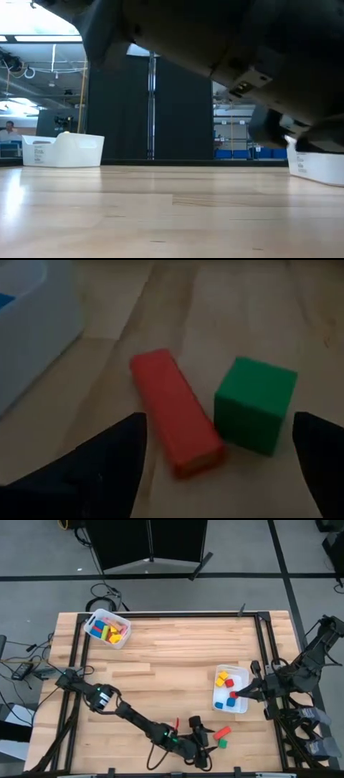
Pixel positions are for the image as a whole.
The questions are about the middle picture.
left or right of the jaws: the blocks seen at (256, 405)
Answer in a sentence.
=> Relative to my fingers, the blocks seen at (256, 405) is on my right.
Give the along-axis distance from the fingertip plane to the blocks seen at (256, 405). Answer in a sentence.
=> In the pointing direction, the distance still to close between the jaws and the blocks seen at (256, 405) is 1.6 centimeters.
